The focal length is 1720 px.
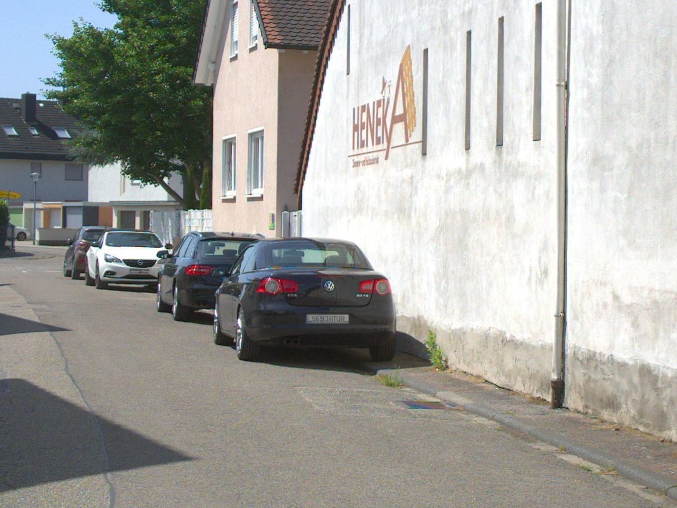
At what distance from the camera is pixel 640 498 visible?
401 inches

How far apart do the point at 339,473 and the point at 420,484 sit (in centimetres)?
56

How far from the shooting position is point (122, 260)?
4058cm

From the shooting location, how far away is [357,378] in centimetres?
1763

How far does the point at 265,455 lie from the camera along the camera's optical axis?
11196 millimetres

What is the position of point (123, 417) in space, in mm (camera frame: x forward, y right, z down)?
(13496, -1683, 1268)

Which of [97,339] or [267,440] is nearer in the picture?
[267,440]

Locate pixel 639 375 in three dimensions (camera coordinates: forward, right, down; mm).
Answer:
(13109, 2284, 914)

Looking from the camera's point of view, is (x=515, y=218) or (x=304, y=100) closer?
(x=515, y=218)

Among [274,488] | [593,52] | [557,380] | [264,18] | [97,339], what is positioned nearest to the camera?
[274,488]

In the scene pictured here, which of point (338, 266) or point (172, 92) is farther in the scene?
point (172, 92)

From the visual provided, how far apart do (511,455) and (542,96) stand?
16.1 feet

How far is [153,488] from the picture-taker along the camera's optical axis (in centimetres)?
981

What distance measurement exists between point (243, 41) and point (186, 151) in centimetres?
1473

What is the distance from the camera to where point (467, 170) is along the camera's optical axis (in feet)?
60.7

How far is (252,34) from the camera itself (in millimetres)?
38228

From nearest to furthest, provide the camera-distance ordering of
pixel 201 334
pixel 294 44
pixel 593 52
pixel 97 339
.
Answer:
pixel 593 52 → pixel 97 339 → pixel 201 334 → pixel 294 44

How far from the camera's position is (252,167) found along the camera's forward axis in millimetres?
38215

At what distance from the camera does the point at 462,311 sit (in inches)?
733

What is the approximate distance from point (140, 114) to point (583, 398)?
121 ft

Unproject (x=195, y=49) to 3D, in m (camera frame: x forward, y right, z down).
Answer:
(50.71, -4.21, -5.99)

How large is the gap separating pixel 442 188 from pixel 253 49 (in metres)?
19.6

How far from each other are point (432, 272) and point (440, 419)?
6.10 meters
